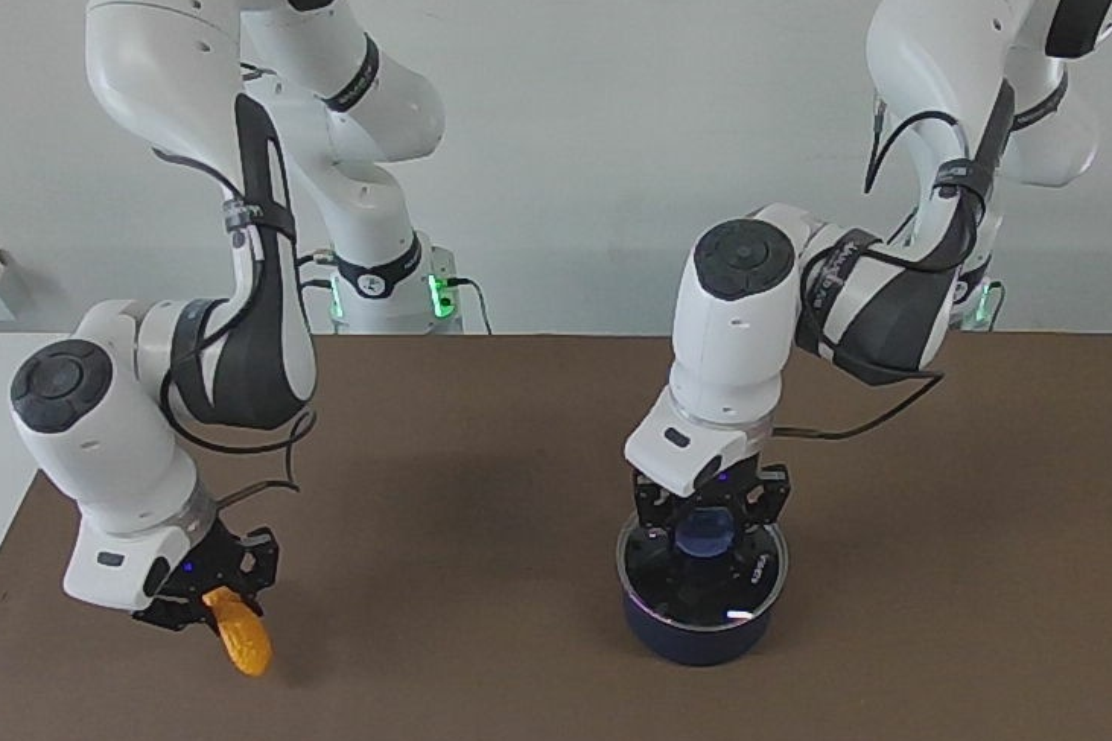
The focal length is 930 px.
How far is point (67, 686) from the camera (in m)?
0.940
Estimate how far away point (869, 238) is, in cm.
66.6
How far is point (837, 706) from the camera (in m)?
0.939
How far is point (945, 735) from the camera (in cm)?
92.2
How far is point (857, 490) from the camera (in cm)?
110.1
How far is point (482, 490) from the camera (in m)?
1.092
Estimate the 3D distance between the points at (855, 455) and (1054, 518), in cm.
23.6
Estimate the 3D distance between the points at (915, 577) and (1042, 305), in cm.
128.7
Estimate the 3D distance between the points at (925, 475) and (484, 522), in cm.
52.3
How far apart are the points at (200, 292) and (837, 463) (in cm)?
72.3
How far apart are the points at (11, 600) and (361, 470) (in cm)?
38.3
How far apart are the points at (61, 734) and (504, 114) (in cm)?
123.7
